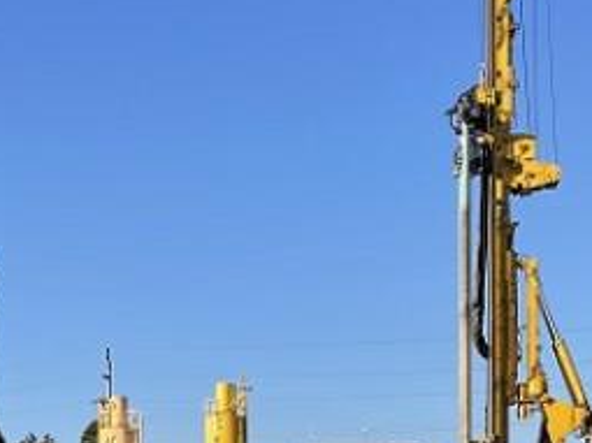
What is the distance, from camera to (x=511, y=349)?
4726 cm

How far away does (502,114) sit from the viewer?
47865mm

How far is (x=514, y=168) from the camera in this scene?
47.4m

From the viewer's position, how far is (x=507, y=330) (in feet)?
155

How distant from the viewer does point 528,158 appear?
47.4 m

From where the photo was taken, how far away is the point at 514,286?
47494 mm

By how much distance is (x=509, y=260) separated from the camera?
4722 cm

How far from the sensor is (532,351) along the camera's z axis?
47596mm

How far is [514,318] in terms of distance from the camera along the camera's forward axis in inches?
1863
